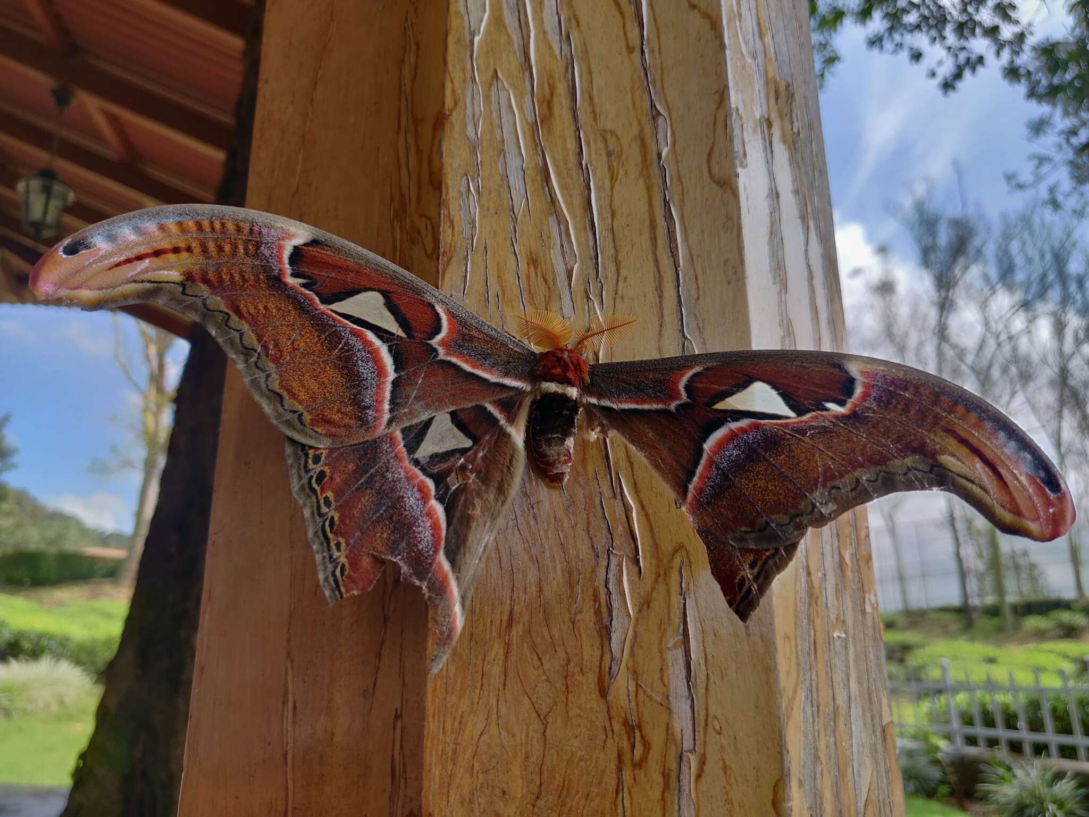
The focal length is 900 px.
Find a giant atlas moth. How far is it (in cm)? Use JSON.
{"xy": [488, 396], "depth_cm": 19.3}
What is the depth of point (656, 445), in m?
0.192
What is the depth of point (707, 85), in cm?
23.6
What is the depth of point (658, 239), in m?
0.228
